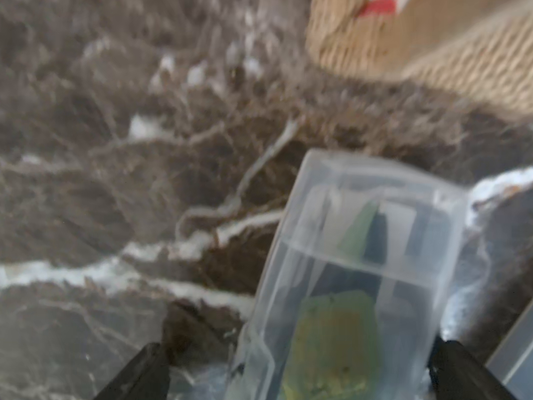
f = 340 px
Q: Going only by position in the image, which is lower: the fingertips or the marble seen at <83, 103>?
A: The fingertips are lower in the image.
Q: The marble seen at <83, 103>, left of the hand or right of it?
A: To center on the marble seen at <83, 103>, the arm must translate left.
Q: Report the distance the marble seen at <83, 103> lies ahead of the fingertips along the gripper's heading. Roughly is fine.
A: Only counting the approach direction, the marble seen at <83, 103> is forward of the fingertip plane by 1 in.
